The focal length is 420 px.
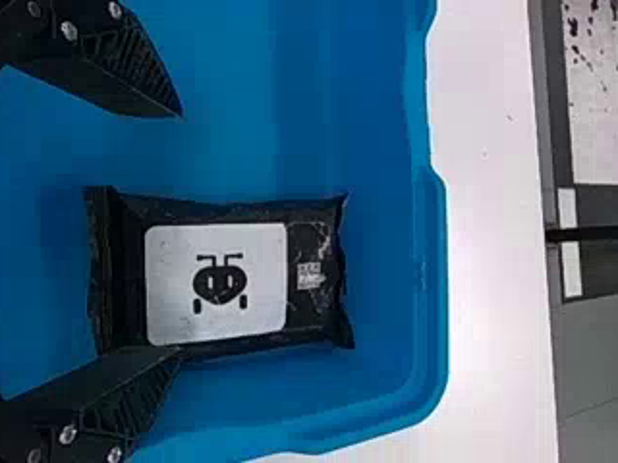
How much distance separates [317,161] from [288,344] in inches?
4.36

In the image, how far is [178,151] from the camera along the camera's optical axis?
22.8 cm

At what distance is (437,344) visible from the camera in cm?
20.1

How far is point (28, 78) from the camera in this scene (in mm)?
201

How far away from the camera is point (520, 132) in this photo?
1.128 ft

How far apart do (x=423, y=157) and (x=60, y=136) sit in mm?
177

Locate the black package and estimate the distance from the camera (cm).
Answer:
(215,334), 20.3 cm

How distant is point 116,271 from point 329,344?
126 mm

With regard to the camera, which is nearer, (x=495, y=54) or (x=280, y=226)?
(x=280, y=226)

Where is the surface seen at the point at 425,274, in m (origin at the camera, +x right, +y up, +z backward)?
(0.058, -0.022, -0.206)

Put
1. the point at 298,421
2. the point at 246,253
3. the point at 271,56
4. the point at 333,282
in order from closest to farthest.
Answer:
the point at 298,421, the point at 246,253, the point at 333,282, the point at 271,56

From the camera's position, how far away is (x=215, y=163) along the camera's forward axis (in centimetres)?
23.7

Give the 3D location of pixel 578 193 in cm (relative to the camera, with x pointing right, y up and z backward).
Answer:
(107.2, 15.0, -159.9)

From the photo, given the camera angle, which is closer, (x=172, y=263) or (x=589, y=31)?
(x=172, y=263)

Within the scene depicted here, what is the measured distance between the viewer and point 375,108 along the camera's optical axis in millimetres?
230

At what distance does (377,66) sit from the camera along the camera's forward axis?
22.9 centimetres

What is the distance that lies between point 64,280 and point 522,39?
38.6 centimetres

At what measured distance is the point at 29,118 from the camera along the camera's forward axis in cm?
20.0
